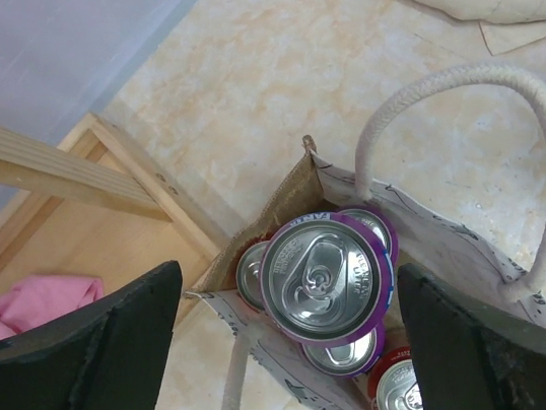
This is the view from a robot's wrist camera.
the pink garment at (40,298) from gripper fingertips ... 39.7 cm
